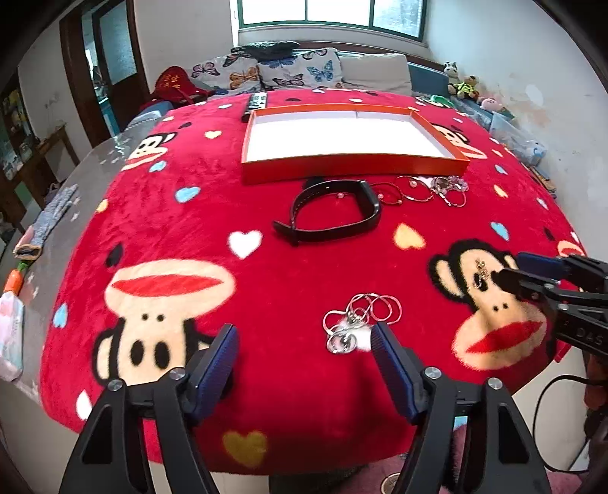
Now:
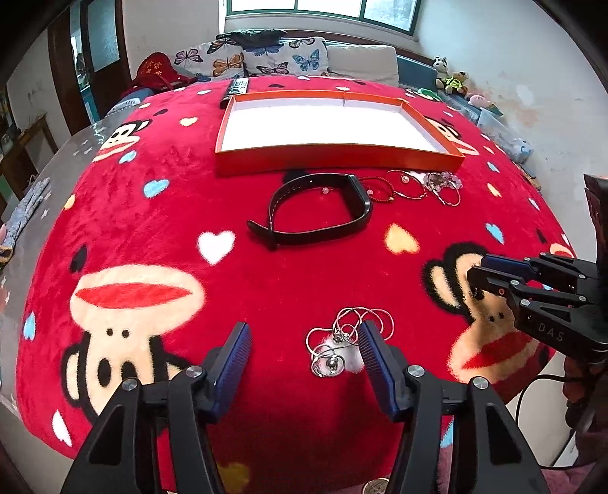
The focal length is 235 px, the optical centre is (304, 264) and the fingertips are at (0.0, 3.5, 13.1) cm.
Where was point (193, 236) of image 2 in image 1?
[224, 235]
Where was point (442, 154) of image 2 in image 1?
[448, 159]
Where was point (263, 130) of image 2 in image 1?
[283, 142]
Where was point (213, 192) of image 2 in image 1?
[240, 197]
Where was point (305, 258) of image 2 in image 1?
[323, 252]
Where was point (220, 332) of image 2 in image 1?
[247, 317]
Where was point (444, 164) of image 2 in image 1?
[450, 168]
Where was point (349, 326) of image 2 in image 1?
[361, 310]
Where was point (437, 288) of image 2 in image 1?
[442, 279]
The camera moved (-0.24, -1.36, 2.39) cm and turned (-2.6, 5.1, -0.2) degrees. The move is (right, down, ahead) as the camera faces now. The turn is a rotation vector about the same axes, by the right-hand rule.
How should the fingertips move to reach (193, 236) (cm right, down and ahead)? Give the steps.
Same point in image 1: (224, 235)
Lens distortion: small
With the camera's turn undone = (224, 235) rotated by (2.6, -5.1, 0.2) degrees = (199, 223)
Disparity in y = 223 - 236 = -13 px
Pixels from centre = 223 - 264 = -41 px
Depth = (focal length * move down - pixels from centre * move ahead) / disparity = (235 * (-1.36) - (-41) * 2.39) / (-13) = (-319.6 - (-97.99)) / (-13) = -221.61 / (-13) = 17.0 cm
Right of the camera: about -8.7 cm
Down from the camera: about -2.3 cm
Offset = (right, down, depth) - fingertips = (-8.7, -2.3, 17.0) - (0.0, 3.5, 13.1) = (-8.7, -5.8, 3.9) cm
Would the fingertips close on that exact spot? no
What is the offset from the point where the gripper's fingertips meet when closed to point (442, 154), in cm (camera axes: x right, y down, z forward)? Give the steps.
Same point in image 1: (448, 159)
Lens distortion: too large to triangulate
Depth: about 22.1 cm
Right of the camera: about 16.4 cm
Down from the camera: about -13.1 cm
Offset = (right, down, depth) - fingertips = (16.4, -13.1, 22.1) - (0.0, 3.5, 13.1) = (16.4, -16.6, 9.0) cm
Would the fingertips close on that exact spot? no
